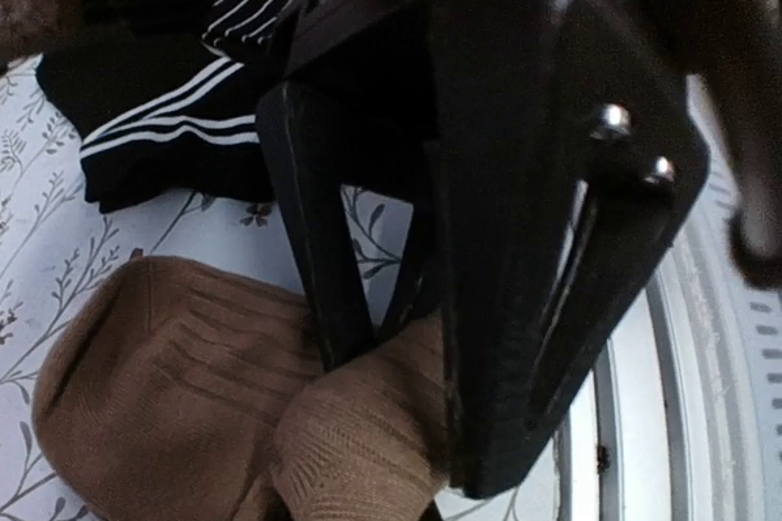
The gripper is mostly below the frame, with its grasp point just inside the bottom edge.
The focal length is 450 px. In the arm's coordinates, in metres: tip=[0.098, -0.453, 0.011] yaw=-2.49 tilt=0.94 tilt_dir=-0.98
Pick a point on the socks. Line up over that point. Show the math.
Socks: pixel (156, 402)
Spot straight below the gripper: (361, 503)
Offset right in the image ≈ -0.053 m
Offset up in the image ≈ 0.021 m
Image right, in the arm's axes = (cos(yaw), sin(yaw)) = (cos(-2.49), sin(-2.49)) = (-0.795, -0.606)
Image up, in the arm's axes = (-sin(yaw), cos(yaw)) = (0.606, -0.795)
Move = offset right × image right + offset up × image up = -0.053 × (-0.795, -0.606) + 0.021 × (0.606, -0.795) = (0.055, 0.015) m
Target = tip + move = (0.098, -0.453) + (0.055, 0.015) = (0.153, -0.438) m
Length of the move = √(0.055² + 0.015²) = 0.057 m
Lined up already (within 0.02 m)? 0.057 ≥ 0.02, so no
